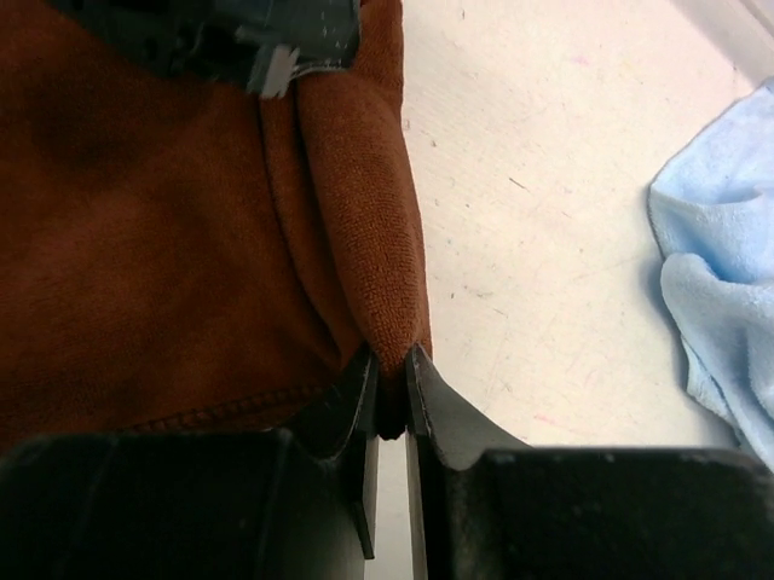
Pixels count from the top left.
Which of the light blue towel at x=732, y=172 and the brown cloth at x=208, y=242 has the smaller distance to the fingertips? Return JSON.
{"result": "brown cloth"}

